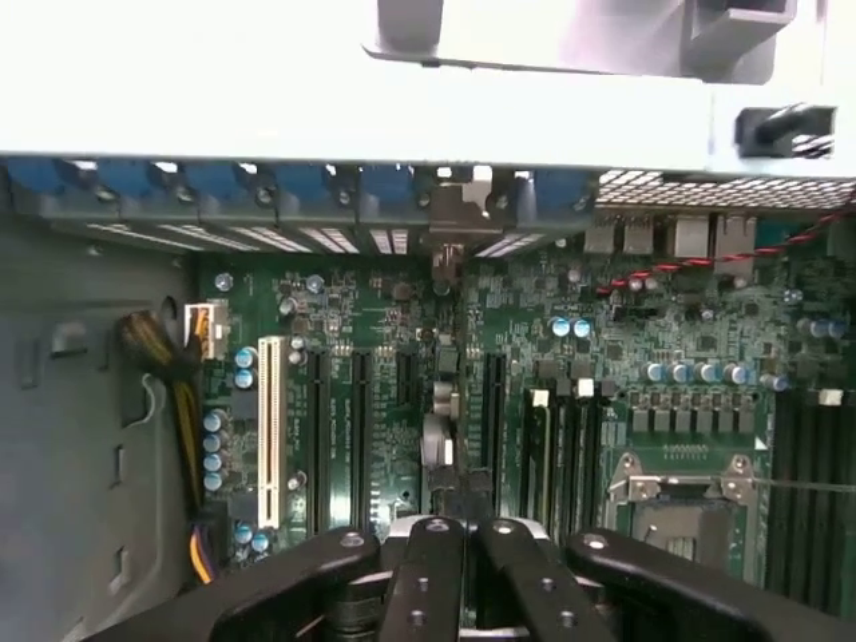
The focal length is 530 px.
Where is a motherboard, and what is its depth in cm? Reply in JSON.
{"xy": [586, 384], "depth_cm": 23.3}
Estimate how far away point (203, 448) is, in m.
0.243
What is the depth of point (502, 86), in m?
0.095
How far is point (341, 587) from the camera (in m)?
0.094
